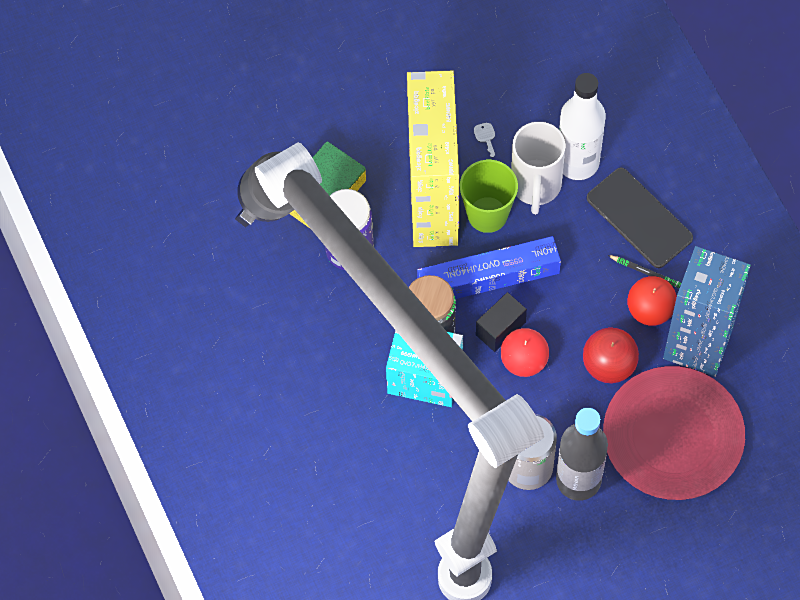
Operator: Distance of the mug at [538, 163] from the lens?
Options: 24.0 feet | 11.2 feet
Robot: 11.2 feet
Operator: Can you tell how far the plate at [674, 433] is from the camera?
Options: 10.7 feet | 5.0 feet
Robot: 10.7 feet
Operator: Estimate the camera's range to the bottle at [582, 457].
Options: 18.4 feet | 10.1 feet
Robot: 10.1 feet
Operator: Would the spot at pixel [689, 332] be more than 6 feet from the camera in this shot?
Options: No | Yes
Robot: Yes
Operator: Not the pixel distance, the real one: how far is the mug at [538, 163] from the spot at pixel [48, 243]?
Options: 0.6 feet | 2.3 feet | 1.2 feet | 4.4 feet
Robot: 2.3 feet
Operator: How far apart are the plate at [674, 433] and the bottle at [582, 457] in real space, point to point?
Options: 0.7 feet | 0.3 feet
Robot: 0.7 feet
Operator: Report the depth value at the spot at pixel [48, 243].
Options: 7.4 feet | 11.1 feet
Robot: 11.1 feet
